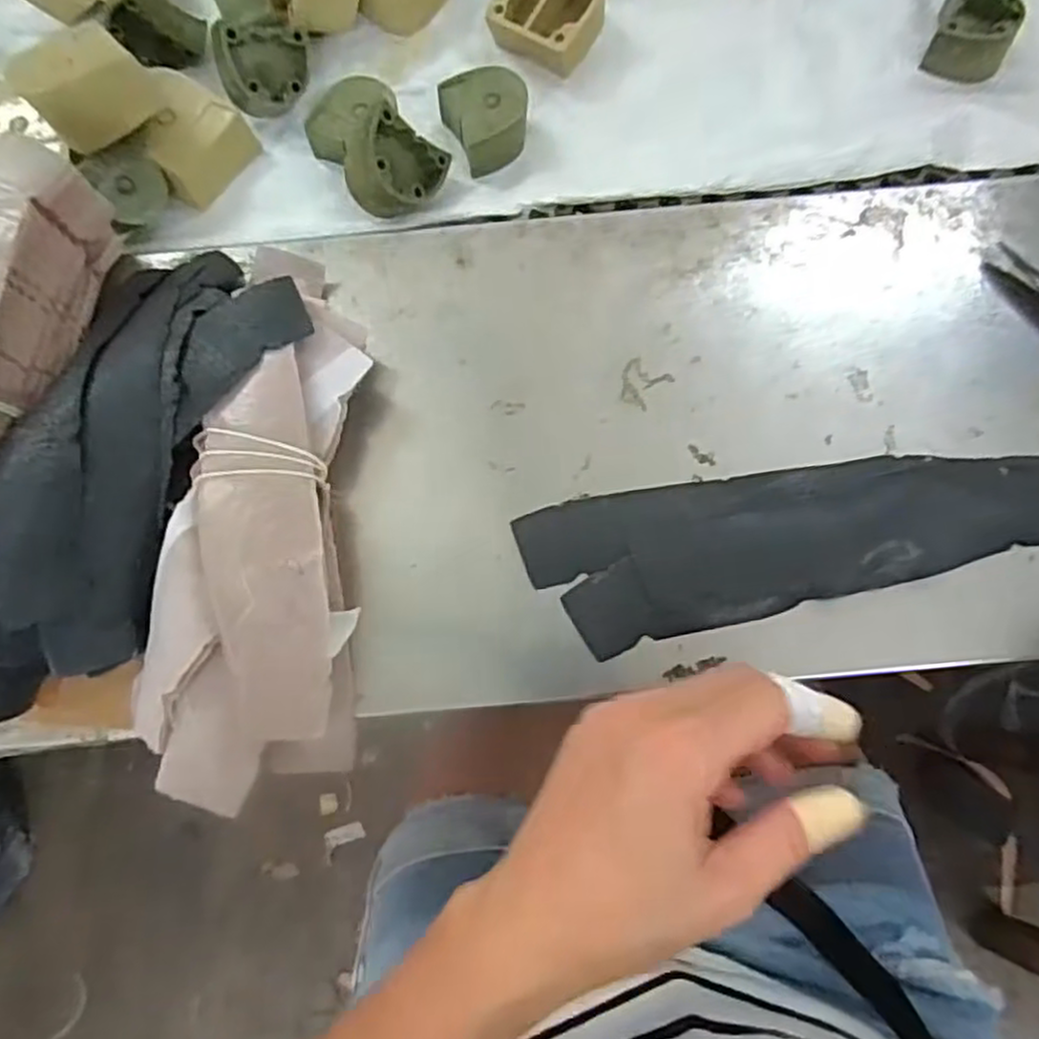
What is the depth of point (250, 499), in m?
0.29
